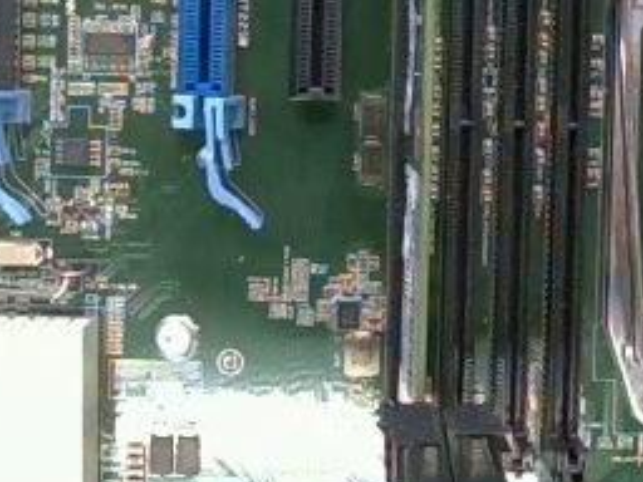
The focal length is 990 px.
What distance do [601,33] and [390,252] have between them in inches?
2.29

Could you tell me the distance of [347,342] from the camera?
0.194 meters

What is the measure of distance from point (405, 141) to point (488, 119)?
0.016 m

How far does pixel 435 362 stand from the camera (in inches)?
7.60

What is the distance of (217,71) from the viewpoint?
0.596ft

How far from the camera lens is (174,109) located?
0.181m

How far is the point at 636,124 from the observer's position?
185 mm

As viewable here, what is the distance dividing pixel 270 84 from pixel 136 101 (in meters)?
0.025

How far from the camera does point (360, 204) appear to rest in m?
0.191

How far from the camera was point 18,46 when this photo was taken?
0.189 m

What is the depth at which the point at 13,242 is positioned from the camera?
194mm

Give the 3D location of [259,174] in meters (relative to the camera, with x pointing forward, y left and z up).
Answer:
(0.191, 0.011, 0.013)

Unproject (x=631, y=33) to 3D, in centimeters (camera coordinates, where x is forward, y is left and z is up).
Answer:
(18.2, -5.9, 4.0)

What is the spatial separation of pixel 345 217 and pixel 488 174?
0.029 m

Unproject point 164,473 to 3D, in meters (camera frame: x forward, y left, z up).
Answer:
(0.199, 0.030, -0.044)

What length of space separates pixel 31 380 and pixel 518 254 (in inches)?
3.68

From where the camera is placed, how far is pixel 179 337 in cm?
19.5

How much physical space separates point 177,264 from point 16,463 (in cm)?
4.6
